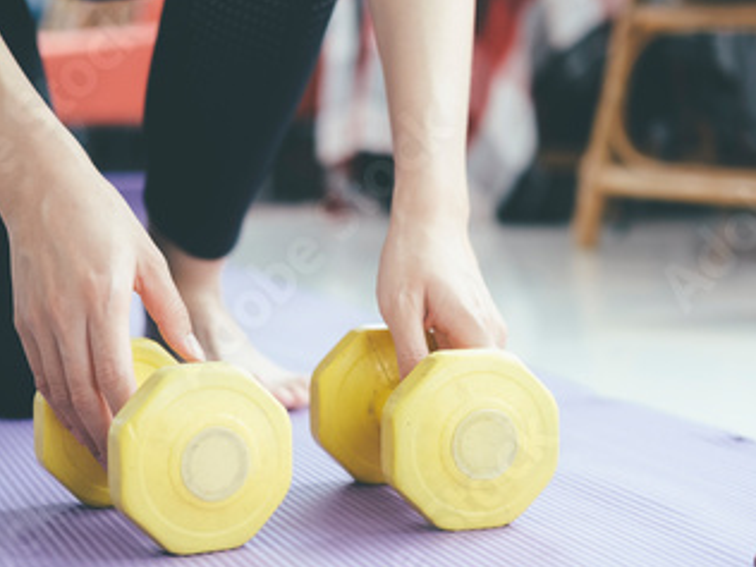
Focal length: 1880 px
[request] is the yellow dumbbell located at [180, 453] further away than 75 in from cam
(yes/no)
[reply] No.
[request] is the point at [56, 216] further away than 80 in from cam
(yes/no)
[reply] No.
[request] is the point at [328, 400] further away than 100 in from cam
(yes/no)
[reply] No.
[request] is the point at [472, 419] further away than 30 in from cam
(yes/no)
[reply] Yes.
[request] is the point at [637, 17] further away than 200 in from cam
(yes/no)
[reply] No.
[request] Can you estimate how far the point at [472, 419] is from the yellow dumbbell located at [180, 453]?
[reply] 18.3 cm.
